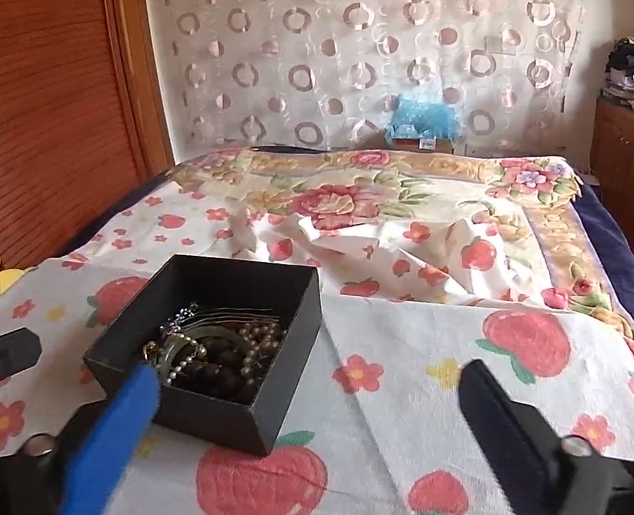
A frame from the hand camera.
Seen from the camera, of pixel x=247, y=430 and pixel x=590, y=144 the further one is pixel x=590, y=144.
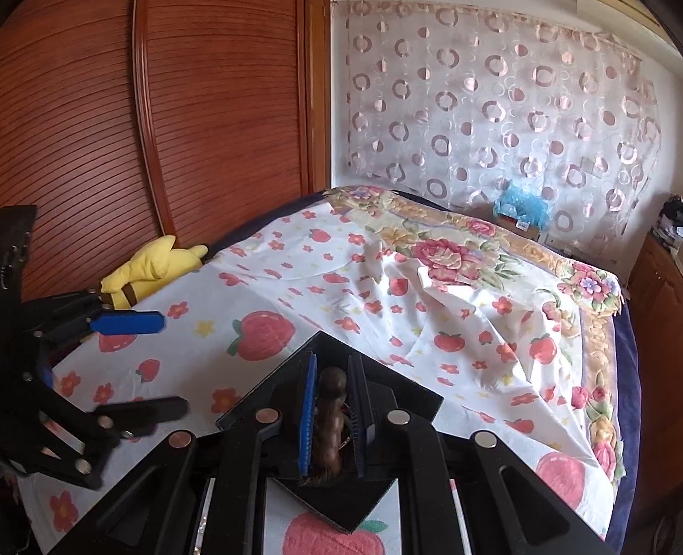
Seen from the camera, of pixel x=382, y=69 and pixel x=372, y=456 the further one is pixel x=382, y=69.
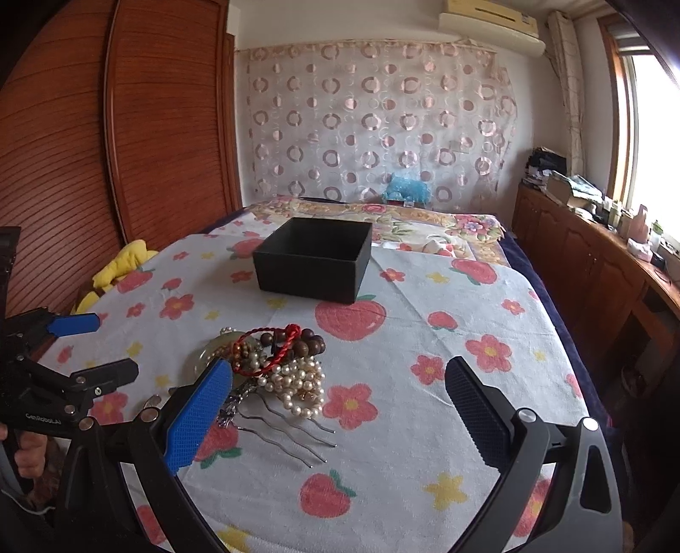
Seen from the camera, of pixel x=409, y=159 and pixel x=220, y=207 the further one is pixel x=409, y=159.
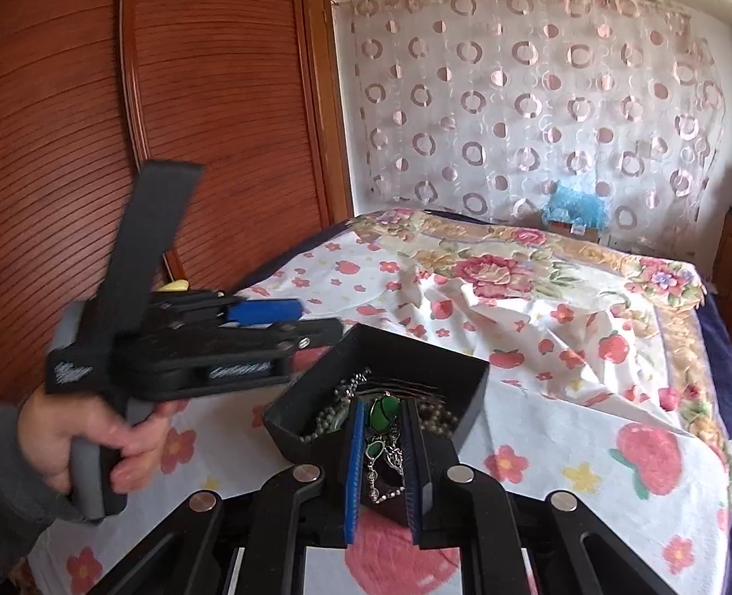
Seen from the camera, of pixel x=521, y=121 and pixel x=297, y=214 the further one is pixel x=521, y=121.
